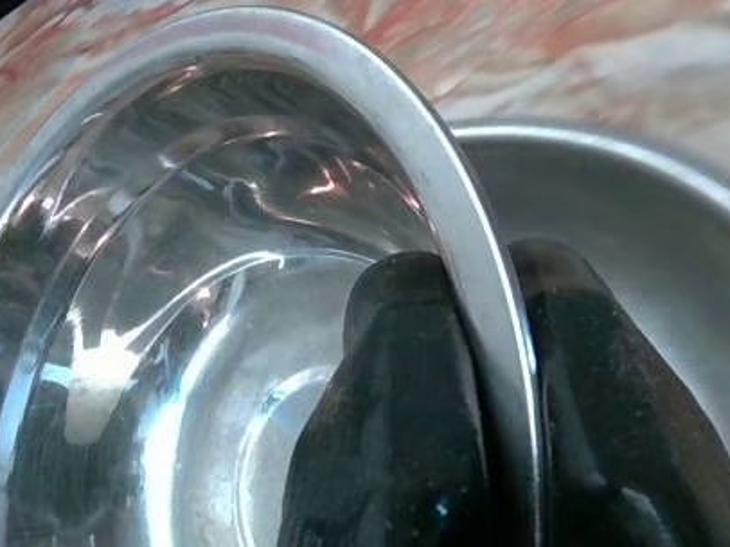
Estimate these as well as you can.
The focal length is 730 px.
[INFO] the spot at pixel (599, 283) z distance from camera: 0.074 meters
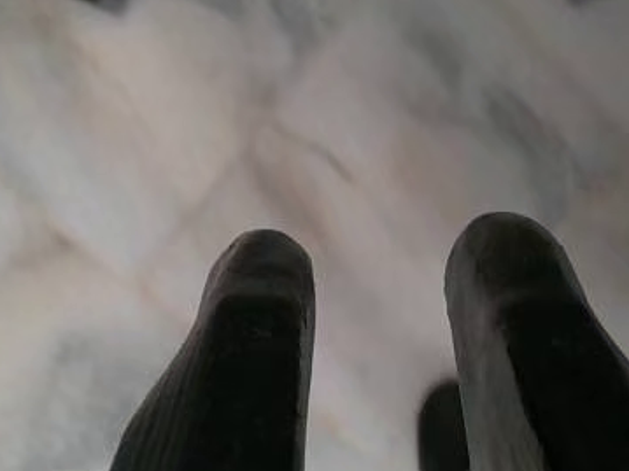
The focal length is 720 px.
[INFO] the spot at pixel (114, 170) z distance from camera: 0.655 meters
